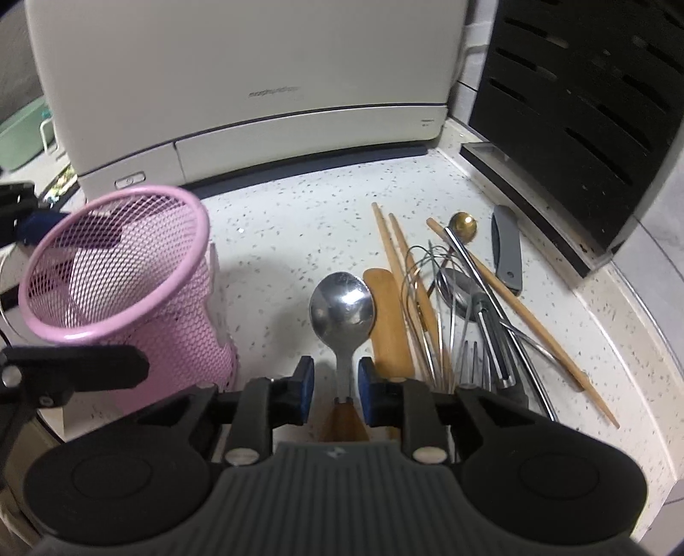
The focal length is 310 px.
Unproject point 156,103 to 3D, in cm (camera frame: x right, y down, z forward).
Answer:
(-14.5, -14.7, 19.3)

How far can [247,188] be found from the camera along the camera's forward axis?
0.285 m

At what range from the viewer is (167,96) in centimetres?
19.5

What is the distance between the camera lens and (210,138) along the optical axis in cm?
23.6

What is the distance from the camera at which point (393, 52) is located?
227mm

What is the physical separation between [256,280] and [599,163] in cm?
24.6

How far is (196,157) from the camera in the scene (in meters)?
0.245

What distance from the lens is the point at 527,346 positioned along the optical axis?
0.195m

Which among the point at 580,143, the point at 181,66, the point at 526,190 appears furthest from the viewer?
the point at 526,190

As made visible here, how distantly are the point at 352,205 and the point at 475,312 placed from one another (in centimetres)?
13.8

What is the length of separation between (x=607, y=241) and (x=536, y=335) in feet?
0.283

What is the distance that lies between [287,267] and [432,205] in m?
0.145

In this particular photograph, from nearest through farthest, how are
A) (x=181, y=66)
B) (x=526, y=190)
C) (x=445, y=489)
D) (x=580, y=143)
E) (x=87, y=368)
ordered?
(x=445, y=489), (x=87, y=368), (x=580, y=143), (x=181, y=66), (x=526, y=190)

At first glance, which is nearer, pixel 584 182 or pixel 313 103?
pixel 584 182

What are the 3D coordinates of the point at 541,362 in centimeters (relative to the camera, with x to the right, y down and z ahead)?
(14.1, 5.2, 18.7)

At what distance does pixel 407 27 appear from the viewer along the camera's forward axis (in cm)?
20.8

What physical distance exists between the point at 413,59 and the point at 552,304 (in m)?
0.249

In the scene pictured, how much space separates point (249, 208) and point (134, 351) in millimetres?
194

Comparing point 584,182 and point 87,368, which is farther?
point 584,182

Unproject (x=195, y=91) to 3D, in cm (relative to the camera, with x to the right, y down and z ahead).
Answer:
(-11.4, -15.5, 20.0)

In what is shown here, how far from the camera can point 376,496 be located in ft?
0.150

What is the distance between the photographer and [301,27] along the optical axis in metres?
0.186

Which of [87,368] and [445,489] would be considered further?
[87,368]
